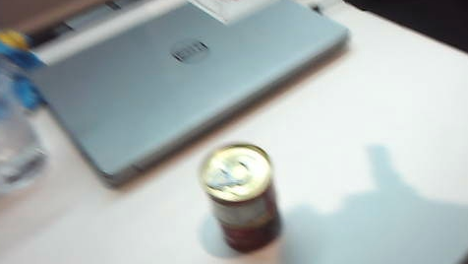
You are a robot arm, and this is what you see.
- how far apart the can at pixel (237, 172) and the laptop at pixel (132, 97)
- roughly 214 mm
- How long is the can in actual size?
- roughly 85 mm
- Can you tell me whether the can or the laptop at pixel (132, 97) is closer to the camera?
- the can
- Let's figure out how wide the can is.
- roughly 50 mm
